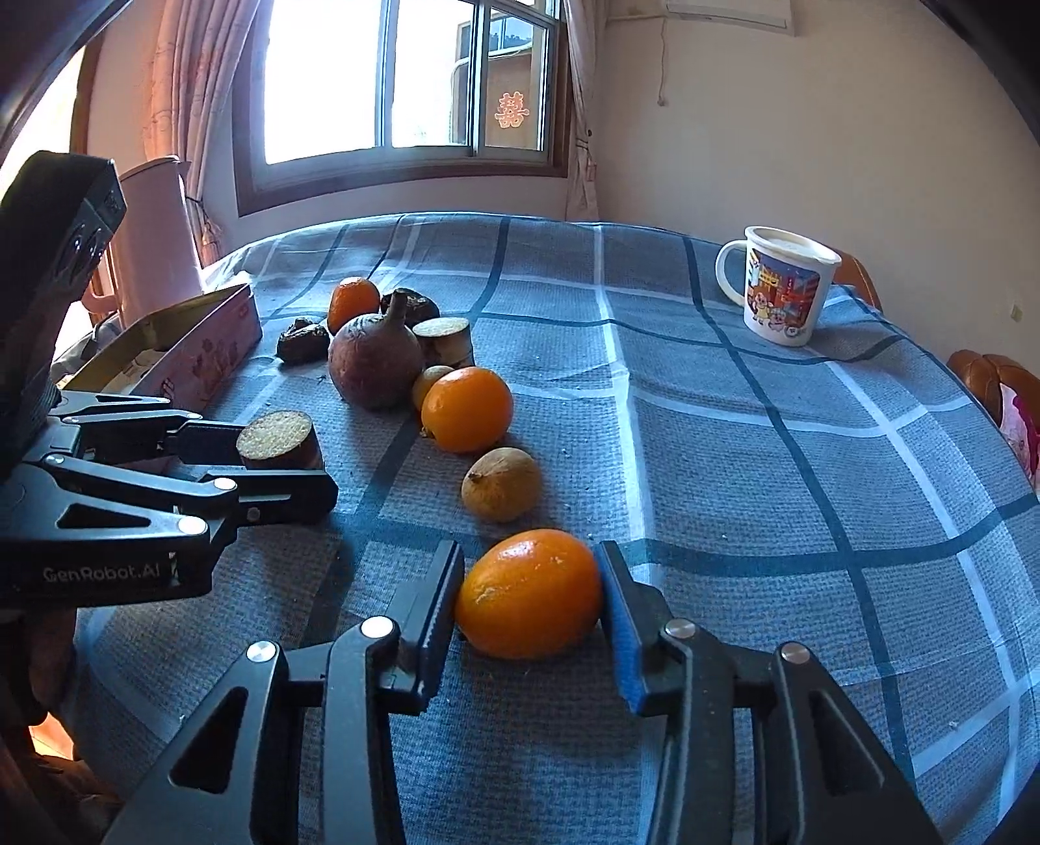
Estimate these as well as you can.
Which way should the open tin box at pixel (189, 345) slide to reach the farther side edge of the photo, left or right?
=> right
Would the yellow-brown fruit at pixel (501, 485) need a longer hook than the cartoon mug to pull it in to the camera?
=> no
Which side border of the image, left or right, has less space between it and the cartoon mug?
=> right
Suppose the picture is drawn on a screen starting at its bottom row. Which shows up first, the yellow-brown fruit at pixel (501, 485) or the cartoon mug?
=> the yellow-brown fruit
If the cartoon mug were pushed to the right in the image, would it end up nearer the photo's centre?
=> no
Between saying the open tin box at pixel (189, 345) is on the photo's right and saying it is on the photo's left, which is the mistake, the first or the second?
=> the first
